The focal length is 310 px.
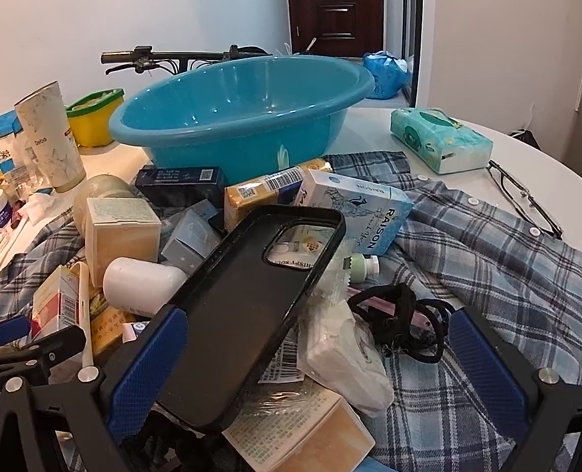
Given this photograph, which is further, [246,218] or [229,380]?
[246,218]

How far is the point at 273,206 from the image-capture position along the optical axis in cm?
21.1

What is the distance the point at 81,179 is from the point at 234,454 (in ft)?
1.51

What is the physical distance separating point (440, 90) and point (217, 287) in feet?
5.06

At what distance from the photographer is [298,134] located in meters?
0.28

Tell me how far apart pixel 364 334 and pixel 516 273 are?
16.2cm

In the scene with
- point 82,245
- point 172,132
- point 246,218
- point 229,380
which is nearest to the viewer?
point 229,380

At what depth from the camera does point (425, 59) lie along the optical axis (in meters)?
1.30

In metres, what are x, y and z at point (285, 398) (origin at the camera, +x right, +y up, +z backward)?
(-0.004, -0.071, -0.123)

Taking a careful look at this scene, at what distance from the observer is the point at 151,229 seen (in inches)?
9.03

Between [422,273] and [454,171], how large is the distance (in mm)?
169

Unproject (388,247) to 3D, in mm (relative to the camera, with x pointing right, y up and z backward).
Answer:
(83, -10, -257)

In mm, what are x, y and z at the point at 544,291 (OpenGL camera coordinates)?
(212, -51, -198)

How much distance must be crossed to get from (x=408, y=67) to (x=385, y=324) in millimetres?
2720

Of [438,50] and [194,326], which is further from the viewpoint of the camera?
[438,50]

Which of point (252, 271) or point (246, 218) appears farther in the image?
point (246, 218)

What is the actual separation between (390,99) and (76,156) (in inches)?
99.26

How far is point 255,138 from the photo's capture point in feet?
0.86

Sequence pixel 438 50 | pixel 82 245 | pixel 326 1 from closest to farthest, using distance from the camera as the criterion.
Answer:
pixel 82 245 → pixel 438 50 → pixel 326 1

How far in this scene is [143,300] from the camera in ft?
0.62

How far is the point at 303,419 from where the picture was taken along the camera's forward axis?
115mm

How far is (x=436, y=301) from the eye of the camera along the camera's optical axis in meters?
0.19

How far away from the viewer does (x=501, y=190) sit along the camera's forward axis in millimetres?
308
